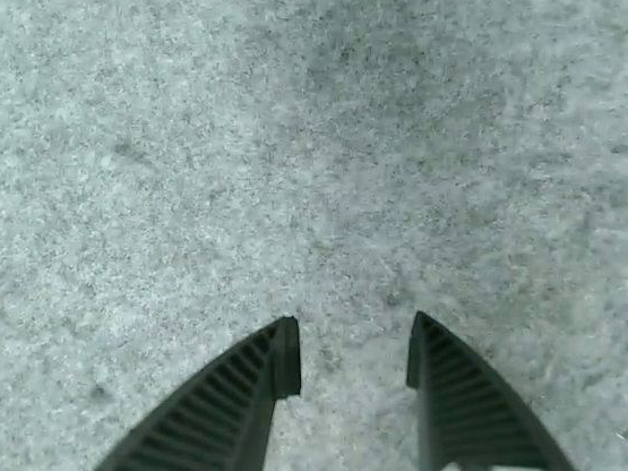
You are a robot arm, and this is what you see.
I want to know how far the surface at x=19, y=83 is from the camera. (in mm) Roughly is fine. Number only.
222

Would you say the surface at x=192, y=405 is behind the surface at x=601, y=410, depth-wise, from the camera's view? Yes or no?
no

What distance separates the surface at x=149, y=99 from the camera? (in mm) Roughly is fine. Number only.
218

